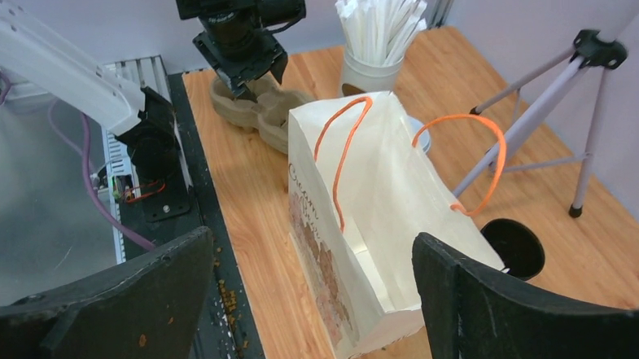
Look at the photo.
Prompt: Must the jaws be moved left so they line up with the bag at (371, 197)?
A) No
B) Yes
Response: A

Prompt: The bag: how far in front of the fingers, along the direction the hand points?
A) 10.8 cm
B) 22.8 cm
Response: B

